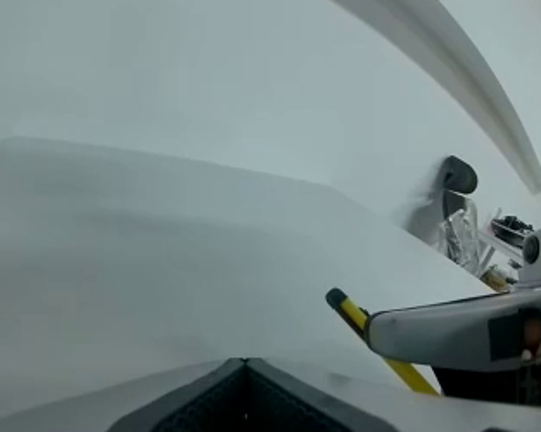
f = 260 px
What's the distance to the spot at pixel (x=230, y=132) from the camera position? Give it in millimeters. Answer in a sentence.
From where the picture was taken, the spot at pixel (x=230, y=132) is about 718 millimeters away.
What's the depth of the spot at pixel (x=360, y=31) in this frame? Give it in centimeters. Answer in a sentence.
The spot at pixel (x=360, y=31) appears at a camera distance of 76.0 centimeters.
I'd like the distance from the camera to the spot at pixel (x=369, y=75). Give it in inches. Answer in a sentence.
The camera is separated from the spot at pixel (x=369, y=75) by 33.1 inches.
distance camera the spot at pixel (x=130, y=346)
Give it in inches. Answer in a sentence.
From the lens, the spot at pixel (x=130, y=346) is about 5.6 inches away.
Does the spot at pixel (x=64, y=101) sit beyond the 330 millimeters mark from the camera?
yep
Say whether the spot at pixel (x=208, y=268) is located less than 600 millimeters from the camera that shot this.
yep
